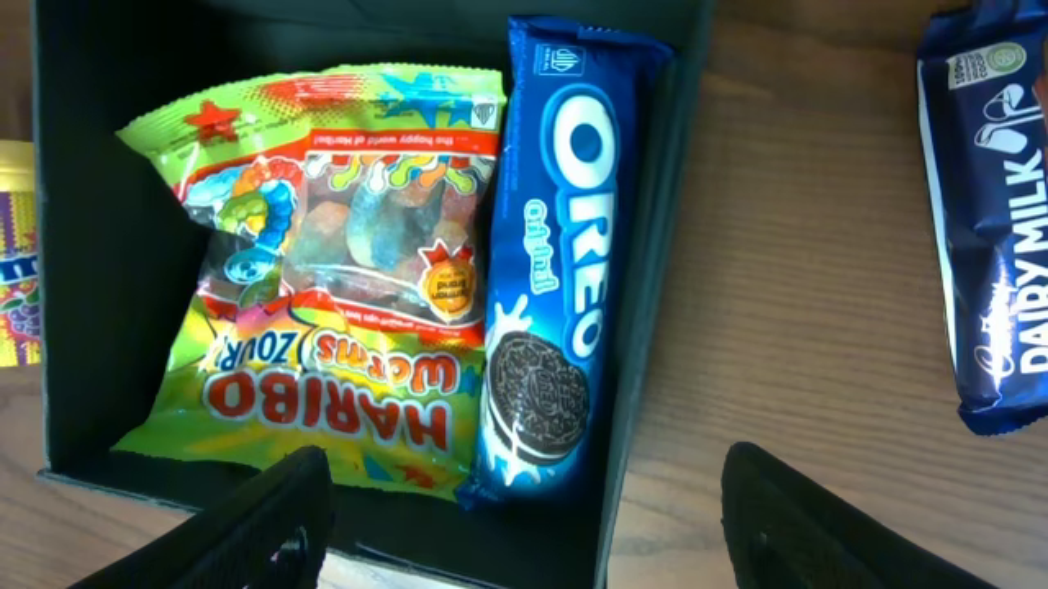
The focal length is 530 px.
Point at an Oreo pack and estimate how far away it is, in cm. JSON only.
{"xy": [552, 278], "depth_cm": 17.9}
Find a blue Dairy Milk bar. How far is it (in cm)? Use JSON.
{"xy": [991, 213], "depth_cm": 17.0}
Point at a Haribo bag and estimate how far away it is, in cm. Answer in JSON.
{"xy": [320, 278], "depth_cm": 21.2}
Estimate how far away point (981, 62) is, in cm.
16.4
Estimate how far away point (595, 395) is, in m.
0.19
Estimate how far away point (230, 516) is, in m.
0.07
